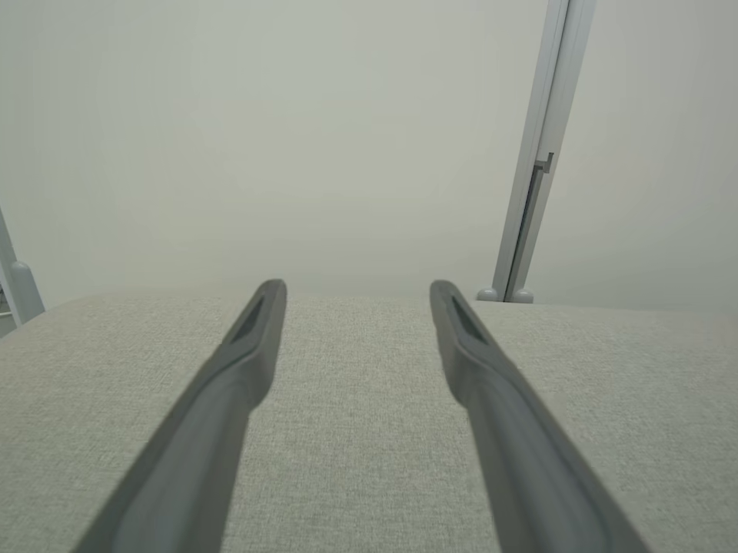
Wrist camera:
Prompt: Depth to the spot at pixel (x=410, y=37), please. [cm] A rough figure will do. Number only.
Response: 57

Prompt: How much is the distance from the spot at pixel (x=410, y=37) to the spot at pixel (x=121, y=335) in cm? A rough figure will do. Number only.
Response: 57

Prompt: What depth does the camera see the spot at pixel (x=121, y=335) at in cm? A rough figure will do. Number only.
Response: 37

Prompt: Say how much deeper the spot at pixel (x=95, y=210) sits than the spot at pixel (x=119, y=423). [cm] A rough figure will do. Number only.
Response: 47

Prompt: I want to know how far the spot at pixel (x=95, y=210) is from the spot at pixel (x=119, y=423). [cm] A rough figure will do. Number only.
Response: 65

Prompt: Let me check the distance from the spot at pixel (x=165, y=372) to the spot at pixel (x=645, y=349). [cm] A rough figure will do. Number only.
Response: 44

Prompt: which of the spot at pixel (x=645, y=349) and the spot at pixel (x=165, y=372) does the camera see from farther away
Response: spot at pixel (x=645, y=349)

